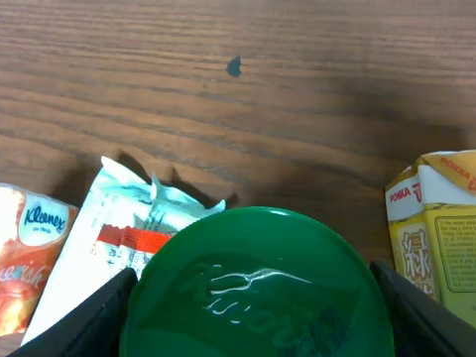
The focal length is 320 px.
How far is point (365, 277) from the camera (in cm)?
7.7
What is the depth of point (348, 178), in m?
0.187
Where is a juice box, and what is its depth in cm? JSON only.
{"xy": [463, 234], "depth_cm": 12.4}
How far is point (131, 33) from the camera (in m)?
0.233
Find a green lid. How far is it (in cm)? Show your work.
Pixel: (256, 288)
Opposite edges: (139, 282), (375, 282)
Size in pixels = 375 - 139 = 236 px
True size ≈ 5.6 cm
Distance from the camera = focal length × true size / size in pixels = 320 × 5.6 / 236 = 7.6 cm
